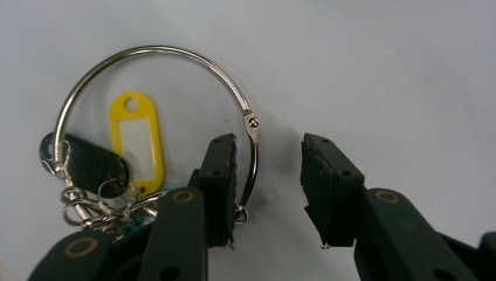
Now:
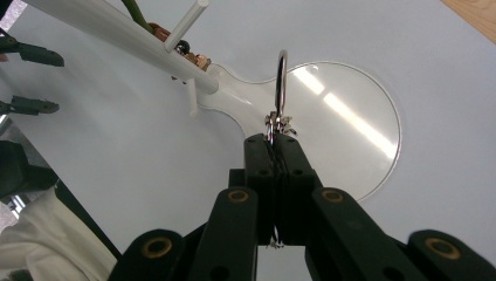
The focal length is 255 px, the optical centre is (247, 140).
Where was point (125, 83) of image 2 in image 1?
out of view
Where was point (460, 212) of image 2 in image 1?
out of view
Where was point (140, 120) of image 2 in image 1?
out of view
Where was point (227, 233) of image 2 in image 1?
on the gripper
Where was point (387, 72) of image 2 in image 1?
out of view
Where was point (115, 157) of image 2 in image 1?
out of view
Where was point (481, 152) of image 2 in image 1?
out of view
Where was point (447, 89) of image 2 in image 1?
out of view
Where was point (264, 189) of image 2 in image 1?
on the gripper
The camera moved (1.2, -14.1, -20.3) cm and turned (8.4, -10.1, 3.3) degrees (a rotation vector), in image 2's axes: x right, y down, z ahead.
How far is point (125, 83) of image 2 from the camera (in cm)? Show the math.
In image 1: out of view, so can't triangulate
Depth ~ 35.1 cm
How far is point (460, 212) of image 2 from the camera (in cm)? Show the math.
In image 1: out of view, so can't triangulate
Depth ~ 27.3 cm
